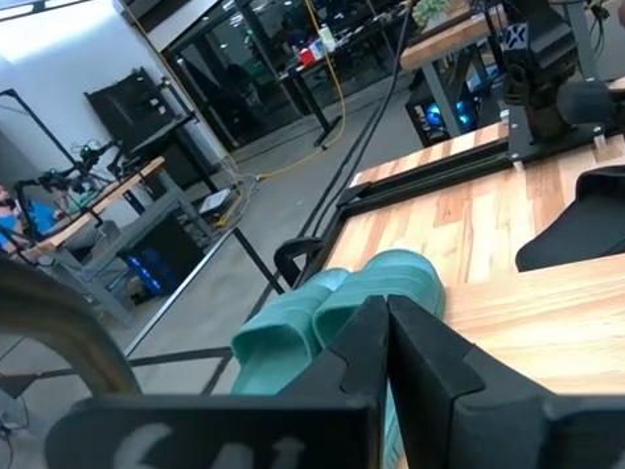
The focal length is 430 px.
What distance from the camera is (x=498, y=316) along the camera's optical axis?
0.355m

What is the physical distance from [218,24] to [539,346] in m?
5.324

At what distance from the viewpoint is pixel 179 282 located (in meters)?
3.561

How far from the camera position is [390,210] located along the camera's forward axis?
733 millimetres

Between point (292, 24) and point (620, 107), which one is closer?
point (620, 107)

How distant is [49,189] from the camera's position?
357.0cm

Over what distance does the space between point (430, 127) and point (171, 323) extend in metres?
2.202

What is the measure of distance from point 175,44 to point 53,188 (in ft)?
7.628

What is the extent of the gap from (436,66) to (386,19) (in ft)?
7.569

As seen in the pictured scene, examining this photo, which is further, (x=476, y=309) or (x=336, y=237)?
(x=336, y=237)

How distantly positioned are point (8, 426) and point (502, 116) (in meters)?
3.173

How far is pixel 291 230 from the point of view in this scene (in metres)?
3.229

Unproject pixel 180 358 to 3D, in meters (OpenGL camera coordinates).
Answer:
(-0.769, -0.731, -2.572)

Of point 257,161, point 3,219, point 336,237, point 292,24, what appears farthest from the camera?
point 257,161

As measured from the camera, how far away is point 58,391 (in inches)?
119.75

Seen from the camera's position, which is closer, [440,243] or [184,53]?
[440,243]

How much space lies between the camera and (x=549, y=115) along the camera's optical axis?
574 millimetres

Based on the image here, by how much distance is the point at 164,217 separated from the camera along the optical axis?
11.990ft

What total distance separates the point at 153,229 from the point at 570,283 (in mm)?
3528

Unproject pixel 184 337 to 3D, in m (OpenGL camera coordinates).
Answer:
(-0.799, -0.650, -2.756)

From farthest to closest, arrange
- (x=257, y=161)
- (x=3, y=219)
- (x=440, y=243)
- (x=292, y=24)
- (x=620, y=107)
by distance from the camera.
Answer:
(x=257, y=161)
(x=292, y=24)
(x=3, y=219)
(x=440, y=243)
(x=620, y=107)

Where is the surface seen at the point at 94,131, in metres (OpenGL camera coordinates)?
(-2.089, 0.991, -4.304)

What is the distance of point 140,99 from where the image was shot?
4.089m
